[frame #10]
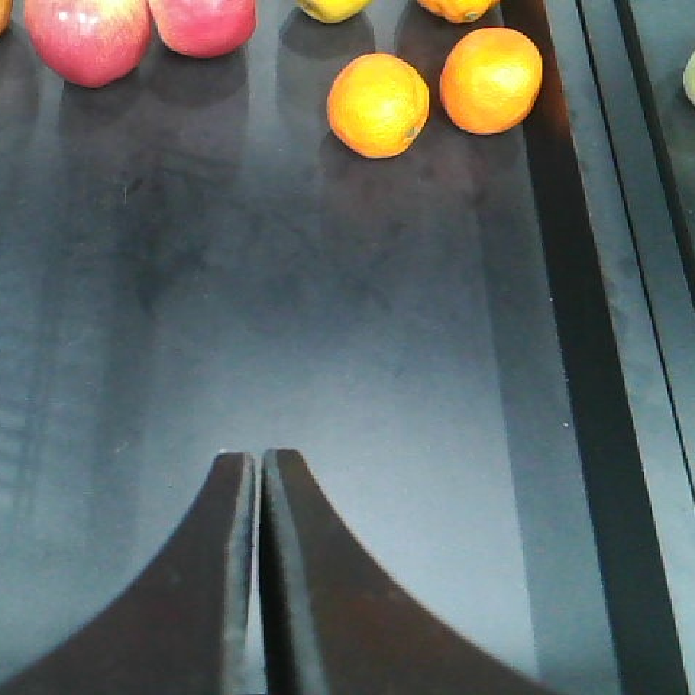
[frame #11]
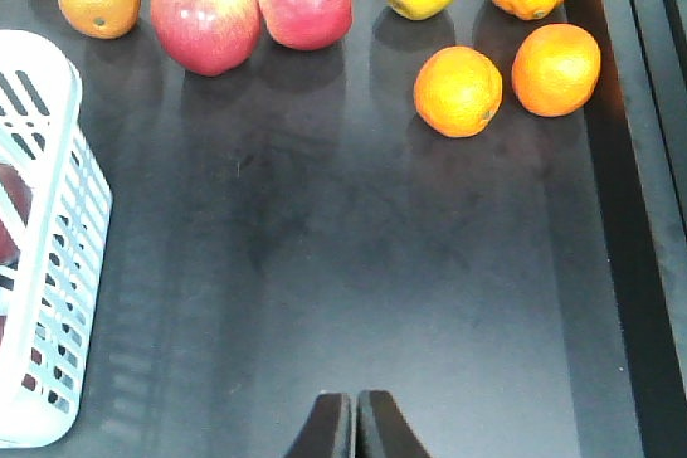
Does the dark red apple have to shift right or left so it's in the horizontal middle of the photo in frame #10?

Right

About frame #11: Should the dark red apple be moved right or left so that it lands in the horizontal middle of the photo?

Right

